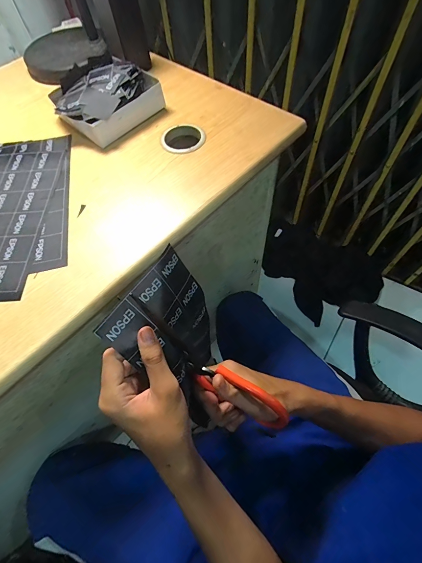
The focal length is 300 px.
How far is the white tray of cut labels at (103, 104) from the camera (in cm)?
46.9
